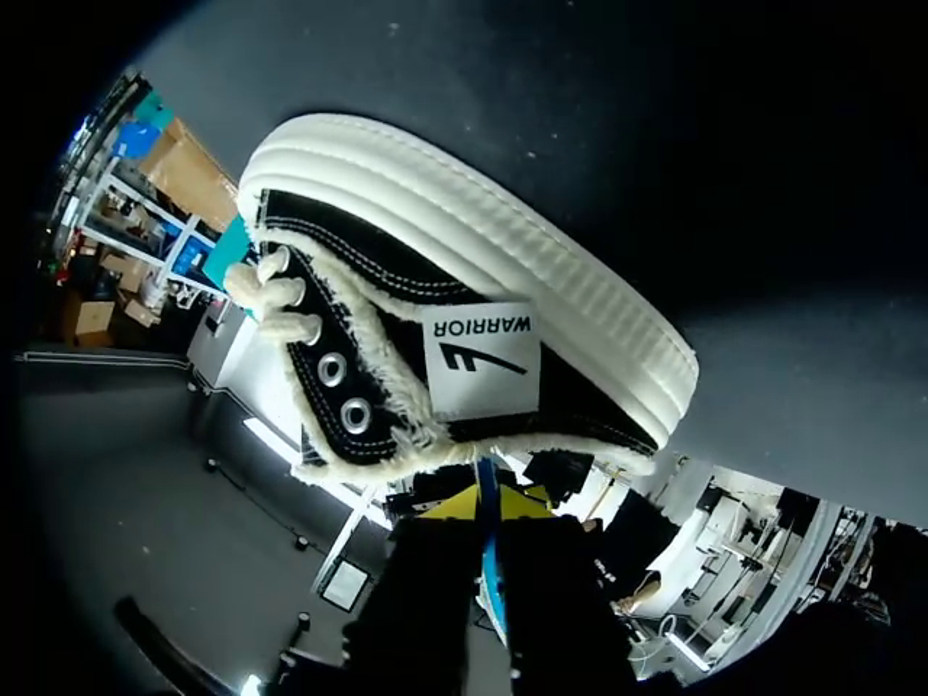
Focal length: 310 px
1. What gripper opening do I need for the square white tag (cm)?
3.5 centimetres.
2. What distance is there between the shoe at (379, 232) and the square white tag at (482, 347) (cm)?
5.1 centimetres.
